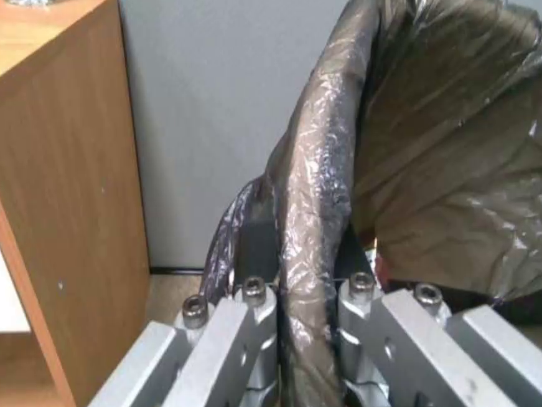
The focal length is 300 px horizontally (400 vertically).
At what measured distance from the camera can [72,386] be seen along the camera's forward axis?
339 mm

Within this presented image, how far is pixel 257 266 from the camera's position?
11.1cm

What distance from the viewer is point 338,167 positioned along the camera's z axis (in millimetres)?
114

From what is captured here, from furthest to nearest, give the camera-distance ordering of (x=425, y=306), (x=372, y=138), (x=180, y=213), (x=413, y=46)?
(x=180, y=213)
(x=372, y=138)
(x=413, y=46)
(x=425, y=306)

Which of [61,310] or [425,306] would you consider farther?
[61,310]

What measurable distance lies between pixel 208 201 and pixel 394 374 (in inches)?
22.43

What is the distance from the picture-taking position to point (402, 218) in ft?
0.798

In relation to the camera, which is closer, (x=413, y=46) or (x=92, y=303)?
(x=413, y=46)

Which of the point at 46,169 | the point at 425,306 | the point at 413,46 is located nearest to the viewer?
the point at 425,306

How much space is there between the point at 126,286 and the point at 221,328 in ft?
1.640

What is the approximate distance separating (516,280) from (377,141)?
124mm

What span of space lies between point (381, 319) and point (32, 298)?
0.316 metres

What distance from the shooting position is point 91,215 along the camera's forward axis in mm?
381

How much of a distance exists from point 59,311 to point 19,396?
0.769ft

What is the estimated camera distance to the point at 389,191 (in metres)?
0.231

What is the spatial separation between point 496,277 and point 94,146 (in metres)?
0.435

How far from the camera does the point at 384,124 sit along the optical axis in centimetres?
19.8

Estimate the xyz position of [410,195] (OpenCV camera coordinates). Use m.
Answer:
(0.106, -0.005, 0.232)

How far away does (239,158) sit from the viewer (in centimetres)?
58.8

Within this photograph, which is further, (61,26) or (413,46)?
(61,26)

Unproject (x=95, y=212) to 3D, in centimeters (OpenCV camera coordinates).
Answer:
(-23.2, 0.9, 39.5)

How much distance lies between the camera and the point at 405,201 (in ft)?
0.773

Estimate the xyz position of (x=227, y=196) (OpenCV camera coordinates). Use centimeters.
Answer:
(-9.0, -1.1, 62.5)
